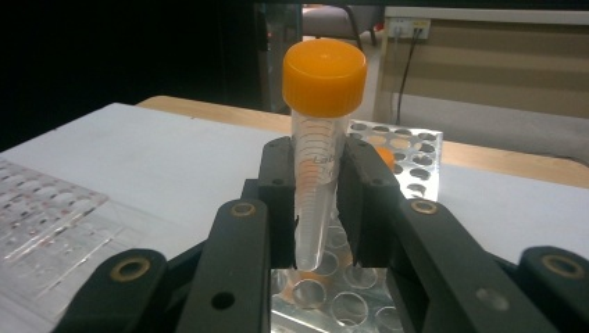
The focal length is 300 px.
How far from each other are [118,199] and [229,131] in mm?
197

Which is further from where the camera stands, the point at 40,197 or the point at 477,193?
the point at 477,193

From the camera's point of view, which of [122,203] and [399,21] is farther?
[399,21]

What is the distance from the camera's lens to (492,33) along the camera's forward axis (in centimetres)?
123.2

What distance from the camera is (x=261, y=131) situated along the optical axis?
49.2cm

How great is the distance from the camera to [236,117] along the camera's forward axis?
0.579 meters

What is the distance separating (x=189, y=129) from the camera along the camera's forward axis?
50.2 cm

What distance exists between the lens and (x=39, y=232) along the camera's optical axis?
0.224 meters

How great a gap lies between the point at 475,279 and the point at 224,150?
41.9cm

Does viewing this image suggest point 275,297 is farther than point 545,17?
No

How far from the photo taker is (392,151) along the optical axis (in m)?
0.290

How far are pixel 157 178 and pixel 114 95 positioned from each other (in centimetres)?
84.1

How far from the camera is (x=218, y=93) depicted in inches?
60.30

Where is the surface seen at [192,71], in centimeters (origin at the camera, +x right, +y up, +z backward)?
(-45.4, 42.4, -134.5)

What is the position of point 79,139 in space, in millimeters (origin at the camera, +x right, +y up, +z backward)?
(-347, 44, -486)

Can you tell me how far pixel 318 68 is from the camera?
66mm

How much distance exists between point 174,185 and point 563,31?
1.483 metres
